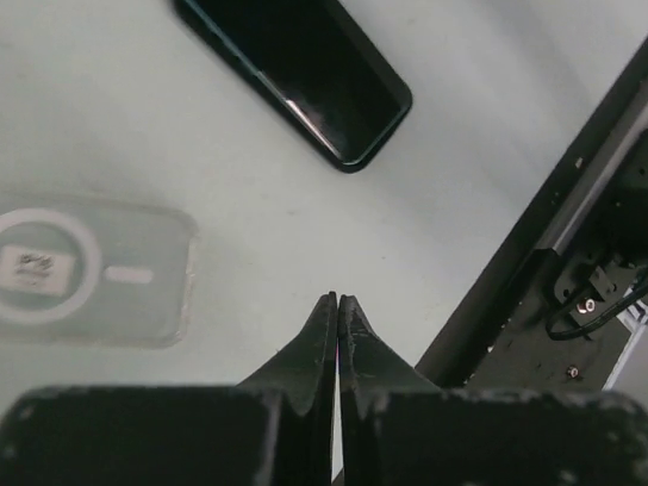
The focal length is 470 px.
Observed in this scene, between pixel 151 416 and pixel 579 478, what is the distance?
0.030m

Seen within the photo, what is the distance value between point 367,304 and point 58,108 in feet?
0.680

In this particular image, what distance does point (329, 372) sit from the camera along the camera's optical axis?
0.293ft

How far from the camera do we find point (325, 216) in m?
0.296

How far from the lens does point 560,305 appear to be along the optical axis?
0.358 metres

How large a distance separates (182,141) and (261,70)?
6.1 cm

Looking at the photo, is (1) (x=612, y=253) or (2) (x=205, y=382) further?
(1) (x=612, y=253)

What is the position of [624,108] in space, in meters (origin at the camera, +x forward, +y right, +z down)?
(0.413, 0.275, -0.123)

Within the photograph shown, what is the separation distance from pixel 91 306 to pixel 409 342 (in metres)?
0.197

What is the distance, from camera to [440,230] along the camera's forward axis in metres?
0.329

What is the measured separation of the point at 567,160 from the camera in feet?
1.250

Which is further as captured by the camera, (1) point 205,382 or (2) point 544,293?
(2) point 544,293

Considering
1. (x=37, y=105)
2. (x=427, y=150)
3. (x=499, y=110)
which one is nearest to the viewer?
(x=37, y=105)

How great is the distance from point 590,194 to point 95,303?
1.233ft

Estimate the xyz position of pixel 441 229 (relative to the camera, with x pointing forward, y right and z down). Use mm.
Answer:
(329, 84, -10)

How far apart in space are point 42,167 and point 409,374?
231mm

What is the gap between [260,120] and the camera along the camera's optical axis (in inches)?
11.10

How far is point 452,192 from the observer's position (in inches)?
13.11

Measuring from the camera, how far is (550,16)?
1.224 feet

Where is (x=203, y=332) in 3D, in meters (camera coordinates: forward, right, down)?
(0.267, -0.069, 0.051)

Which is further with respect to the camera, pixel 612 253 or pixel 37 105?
pixel 612 253

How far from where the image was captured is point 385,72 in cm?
30.3

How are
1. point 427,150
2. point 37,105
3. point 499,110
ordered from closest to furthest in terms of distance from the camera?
point 37,105 → point 427,150 → point 499,110
